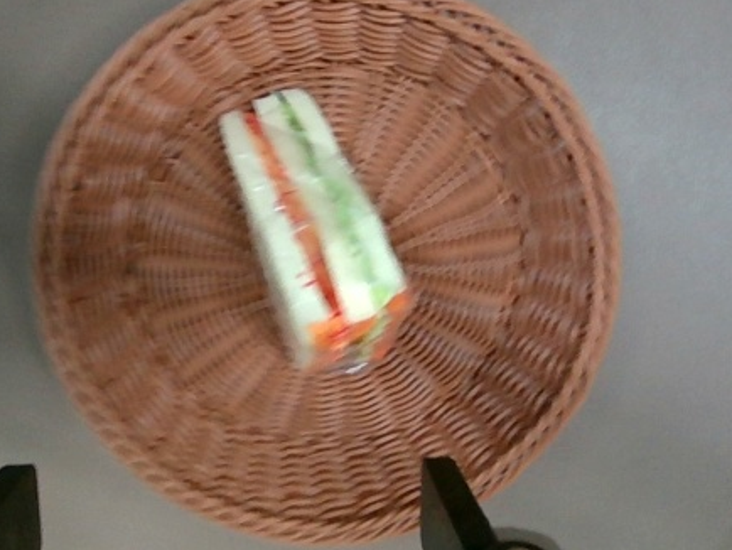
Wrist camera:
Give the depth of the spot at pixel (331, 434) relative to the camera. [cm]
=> 38.7 centimetres
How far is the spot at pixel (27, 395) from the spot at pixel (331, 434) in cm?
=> 18.5 centimetres
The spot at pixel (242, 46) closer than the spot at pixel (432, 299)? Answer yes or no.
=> yes
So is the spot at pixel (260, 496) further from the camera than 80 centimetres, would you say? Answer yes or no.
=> no
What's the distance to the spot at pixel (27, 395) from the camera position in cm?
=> 38.4 centimetres
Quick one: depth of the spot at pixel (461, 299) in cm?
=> 37.0 centimetres
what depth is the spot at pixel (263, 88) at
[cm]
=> 33.7 centimetres
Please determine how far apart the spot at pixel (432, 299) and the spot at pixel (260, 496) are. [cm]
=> 14.4 centimetres
